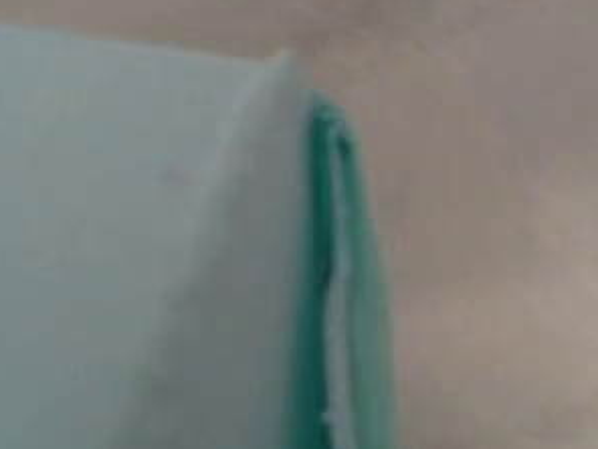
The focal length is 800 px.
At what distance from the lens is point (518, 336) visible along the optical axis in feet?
0.612

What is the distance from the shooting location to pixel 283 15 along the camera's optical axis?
19.9 cm

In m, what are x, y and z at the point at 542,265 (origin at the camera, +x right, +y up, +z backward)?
(0.057, -0.010, -0.186)

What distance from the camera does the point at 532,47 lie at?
18.7cm

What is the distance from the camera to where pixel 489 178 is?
18.8cm

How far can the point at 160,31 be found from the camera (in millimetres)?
206

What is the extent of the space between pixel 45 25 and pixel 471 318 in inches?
5.29

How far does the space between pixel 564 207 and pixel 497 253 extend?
1.9 centimetres

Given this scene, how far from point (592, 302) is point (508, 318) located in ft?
0.064

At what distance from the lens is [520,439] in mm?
186

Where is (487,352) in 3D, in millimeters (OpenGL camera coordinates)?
(45, -31, -188)

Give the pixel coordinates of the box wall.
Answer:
(342, 431)

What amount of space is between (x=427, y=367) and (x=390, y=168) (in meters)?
0.049

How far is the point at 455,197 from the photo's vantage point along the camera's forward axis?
0.623 feet

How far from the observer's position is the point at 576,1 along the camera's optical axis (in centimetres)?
18.5
